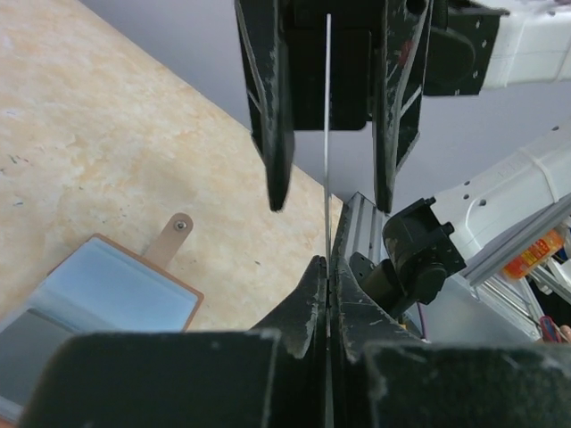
When you look at this photo, can you tell me which of the two, the spot at pixel <353, 38> or the spot at pixel <212, 241>, is positioned farther away from the camera that took it? Answer in a sentence. The spot at pixel <212, 241> lies farther out.
how much further is the spot at pixel <463, 313> than the spot at pixel <459, 215> from the cam
Report lengths in inches. Answer in a sentence. The gap is 10.2 inches.
Estimate depth: the spot at pixel <406, 315>. Report lengths in inches. Tell me briefly. 20.1 inches or so.
How far off is the spot at pixel <352, 107> from whoever took this picture (inches)? Answer in a sentence. It's 7.6 inches away.
How far does the spot at pixel <350, 290> lie from the point of view of this shot (inches)? Tell me briefly. Roughly 4.1 inches.
Please determine how far apart the spot at pixel <350, 290> and the spot at pixel <353, 38> are. Report lengths in inches. Tell me briefly. 4.9 inches
